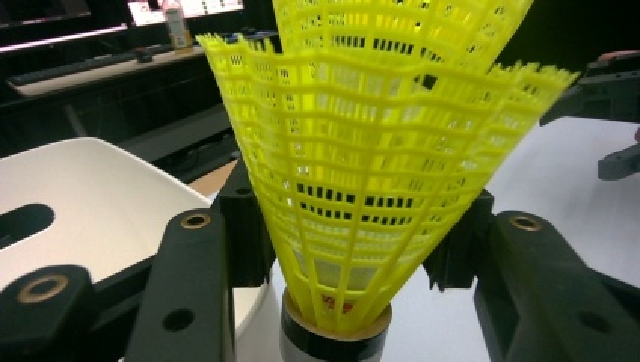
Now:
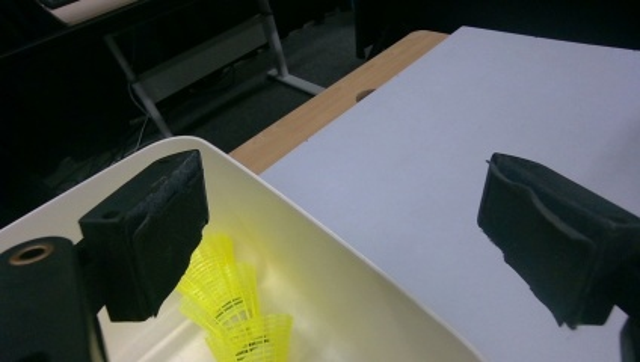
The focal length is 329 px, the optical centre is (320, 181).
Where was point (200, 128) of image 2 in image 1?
hidden
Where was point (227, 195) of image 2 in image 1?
[121, 200]
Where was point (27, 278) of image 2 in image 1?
on the gripper
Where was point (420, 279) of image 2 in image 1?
hidden
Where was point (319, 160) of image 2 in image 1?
hidden
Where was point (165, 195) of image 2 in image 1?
on the gripper
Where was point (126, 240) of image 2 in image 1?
on the gripper
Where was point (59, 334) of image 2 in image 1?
on the gripper
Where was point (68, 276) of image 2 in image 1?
on the gripper
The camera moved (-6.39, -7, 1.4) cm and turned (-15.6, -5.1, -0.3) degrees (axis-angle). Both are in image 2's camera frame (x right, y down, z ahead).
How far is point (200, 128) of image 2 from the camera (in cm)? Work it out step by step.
Match in image 1: hidden, so can't triangulate
Depth ≈ 175.3 cm
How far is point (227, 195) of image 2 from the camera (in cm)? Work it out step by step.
Match in image 1: (121, 200)
Lens distortion: small
With the camera's turn undone = (121, 200) rotated by (15.6, 5.1, 0.3) degrees = (156, 110)
Shift in y = 110 - 195 = -85 px
Pixels from centre = 110 - 181 = -71 px
Depth = (focal length * move down - pixels from centre * move ahead) / shift = (329 * (-7) - (-71) * 1.4) / (-85) = (-2303 - (-99.4)) / (-85) = -2203.6 / (-85) = 25.9 cm
